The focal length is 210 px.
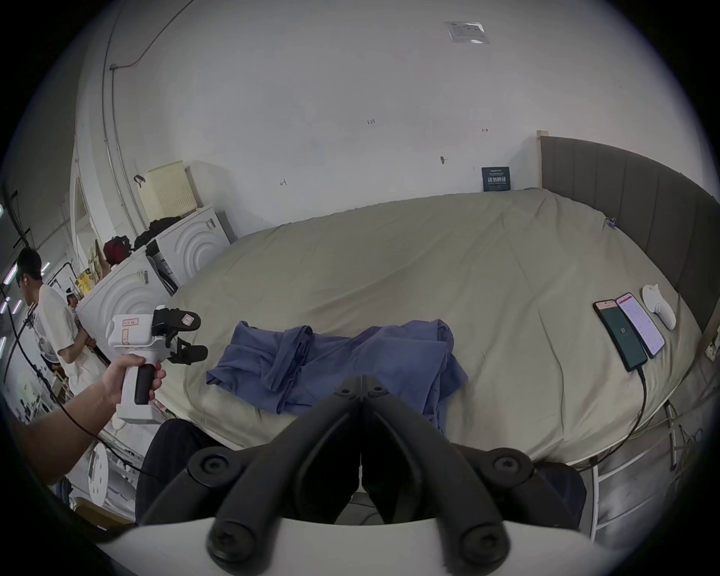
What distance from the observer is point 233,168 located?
1.208 metres

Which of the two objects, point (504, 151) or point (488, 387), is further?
point (504, 151)

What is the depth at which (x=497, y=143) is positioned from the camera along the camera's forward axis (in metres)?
0.832

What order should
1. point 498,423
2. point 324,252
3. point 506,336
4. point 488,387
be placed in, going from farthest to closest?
point 324,252 > point 506,336 > point 488,387 > point 498,423

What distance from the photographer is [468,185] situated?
3.367ft

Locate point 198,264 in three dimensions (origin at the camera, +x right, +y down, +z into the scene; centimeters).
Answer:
(-109.3, -15.9, 117.0)

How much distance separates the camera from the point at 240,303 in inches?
23.06

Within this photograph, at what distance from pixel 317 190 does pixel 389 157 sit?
0.485 meters

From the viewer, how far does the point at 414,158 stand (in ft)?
3.319

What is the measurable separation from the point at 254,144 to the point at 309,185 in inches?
19.66

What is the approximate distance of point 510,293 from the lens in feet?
1.146

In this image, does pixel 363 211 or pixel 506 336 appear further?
pixel 363 211

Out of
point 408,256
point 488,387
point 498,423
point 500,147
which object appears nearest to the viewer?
point 498,423

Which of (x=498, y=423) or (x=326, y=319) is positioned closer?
(x=498, y=423)

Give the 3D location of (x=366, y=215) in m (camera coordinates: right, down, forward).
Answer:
(0.029, -0.343, 0.969)

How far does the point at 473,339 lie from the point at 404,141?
3.610ft

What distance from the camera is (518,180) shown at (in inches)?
35.92

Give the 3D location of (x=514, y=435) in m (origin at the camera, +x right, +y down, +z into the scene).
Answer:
(0.191, 0.182, 0.175)

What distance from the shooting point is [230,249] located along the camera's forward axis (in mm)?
1197

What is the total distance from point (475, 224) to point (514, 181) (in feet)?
2.432

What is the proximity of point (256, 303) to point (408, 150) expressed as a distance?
106.7 cm

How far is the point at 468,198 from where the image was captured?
851 millimetres

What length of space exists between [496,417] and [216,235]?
1768mm
